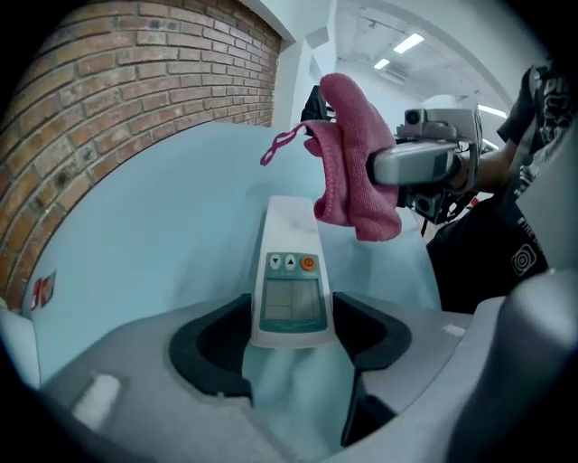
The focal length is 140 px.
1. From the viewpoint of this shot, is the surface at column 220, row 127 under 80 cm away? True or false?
True
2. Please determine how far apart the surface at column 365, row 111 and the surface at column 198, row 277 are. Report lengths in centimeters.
18.6 cm
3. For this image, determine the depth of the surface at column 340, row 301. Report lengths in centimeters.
7.6 cm
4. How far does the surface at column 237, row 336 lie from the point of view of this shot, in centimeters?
6.2 cm
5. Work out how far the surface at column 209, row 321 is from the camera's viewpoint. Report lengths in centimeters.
4.8 cm
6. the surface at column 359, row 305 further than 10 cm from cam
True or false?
False
